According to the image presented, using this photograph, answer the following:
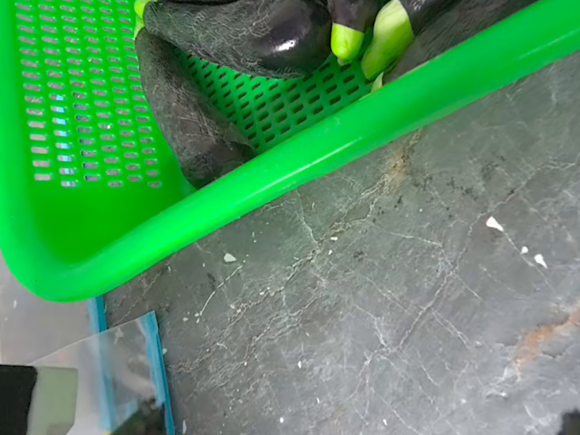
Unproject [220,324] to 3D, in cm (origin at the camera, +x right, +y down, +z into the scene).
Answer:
(-3.9, 5.9, 30.1)

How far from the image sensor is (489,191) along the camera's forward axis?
0.205m

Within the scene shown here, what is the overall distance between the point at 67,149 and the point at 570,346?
27.3 centimetres

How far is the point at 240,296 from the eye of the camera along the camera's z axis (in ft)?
0.960

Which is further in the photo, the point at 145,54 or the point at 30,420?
the point at 145,54

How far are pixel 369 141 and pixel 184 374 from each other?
227 millimetres

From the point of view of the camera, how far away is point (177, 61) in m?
0.306

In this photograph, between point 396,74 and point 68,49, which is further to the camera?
point 68,49

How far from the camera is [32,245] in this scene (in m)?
0.248

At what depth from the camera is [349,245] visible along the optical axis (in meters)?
0.249

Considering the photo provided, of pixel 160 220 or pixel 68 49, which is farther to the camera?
pixel 68 49

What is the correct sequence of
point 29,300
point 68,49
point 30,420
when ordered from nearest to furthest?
point 30,420 < point 68,49 < point 29,300

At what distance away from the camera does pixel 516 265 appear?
19.8 centimetres

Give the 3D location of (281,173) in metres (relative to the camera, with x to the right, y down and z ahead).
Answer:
(-0.002, -0.014, 0.157)

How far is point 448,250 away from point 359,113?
10.4 cm

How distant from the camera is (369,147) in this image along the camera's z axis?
0.142m

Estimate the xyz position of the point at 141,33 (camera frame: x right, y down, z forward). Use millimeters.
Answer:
(-95, -115, 317)

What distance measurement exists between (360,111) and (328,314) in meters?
0.140

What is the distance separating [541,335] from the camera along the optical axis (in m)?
0.192

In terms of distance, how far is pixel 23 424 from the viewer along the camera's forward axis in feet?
0.773

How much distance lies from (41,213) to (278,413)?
6.22 inches

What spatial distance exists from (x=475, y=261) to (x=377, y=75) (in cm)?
9.8

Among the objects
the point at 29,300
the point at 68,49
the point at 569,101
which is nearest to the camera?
the point at 569,101
